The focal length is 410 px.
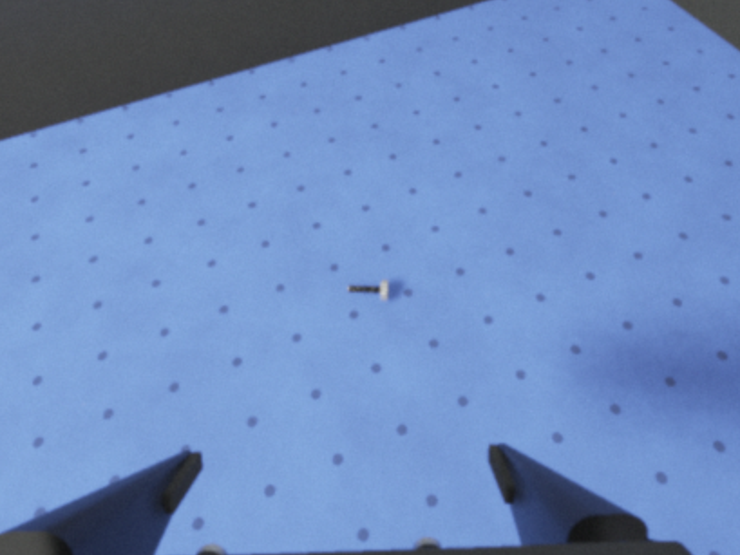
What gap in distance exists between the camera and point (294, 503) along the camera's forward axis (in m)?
0.302

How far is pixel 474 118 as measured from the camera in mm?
474

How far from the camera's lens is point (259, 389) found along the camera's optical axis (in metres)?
0.345

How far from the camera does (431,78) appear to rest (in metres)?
0.513

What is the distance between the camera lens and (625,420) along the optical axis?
1.002ft

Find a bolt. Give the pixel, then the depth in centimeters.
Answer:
[371,290], 36.6 centimeters

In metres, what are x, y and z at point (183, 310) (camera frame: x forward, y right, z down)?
(0.387, -0.167, 0.031)

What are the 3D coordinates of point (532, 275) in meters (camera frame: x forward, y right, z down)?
(0.371, 0.152, 0.000)

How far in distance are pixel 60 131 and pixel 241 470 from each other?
46.4 cm

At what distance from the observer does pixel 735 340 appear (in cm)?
32.6

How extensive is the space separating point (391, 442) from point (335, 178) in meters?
0.273

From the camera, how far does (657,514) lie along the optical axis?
0.275 meters

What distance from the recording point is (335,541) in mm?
288

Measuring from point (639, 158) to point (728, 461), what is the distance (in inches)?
11.84
